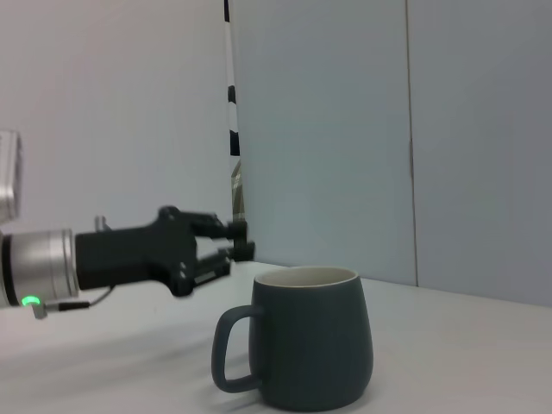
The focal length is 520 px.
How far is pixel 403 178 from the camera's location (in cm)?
73.1

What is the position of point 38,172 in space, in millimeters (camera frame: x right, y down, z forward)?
(-361, -54, 782)

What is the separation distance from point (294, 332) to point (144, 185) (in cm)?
59.6

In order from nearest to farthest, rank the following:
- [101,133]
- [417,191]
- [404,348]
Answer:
[404,348] < [417,191] < [101,133]

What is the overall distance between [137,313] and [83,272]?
0.896 ft

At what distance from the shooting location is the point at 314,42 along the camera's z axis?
2.726 feet

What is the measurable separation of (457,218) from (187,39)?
568 mm

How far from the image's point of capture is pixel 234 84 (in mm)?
1004

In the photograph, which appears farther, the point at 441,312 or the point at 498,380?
the point at 441,312

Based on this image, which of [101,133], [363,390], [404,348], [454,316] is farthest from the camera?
[101,133]

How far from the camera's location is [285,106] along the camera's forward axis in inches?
35.30

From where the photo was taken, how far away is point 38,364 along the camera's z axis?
1.610ft

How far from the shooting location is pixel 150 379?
44.1cm

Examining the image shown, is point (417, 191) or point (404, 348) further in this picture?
point (417, 191)

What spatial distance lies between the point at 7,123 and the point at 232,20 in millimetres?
443

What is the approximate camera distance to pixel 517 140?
0.610m

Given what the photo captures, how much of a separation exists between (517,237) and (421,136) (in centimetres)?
17.8

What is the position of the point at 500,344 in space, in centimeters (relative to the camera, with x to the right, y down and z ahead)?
(20.4, 12.7, 49.0)

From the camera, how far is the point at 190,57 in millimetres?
943

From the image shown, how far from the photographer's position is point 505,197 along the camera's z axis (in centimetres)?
62.7

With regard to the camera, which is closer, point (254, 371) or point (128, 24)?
point (254, 371)

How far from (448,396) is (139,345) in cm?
30.5

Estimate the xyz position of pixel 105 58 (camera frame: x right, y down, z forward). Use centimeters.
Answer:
(-28.1, -23.9, 84.0)
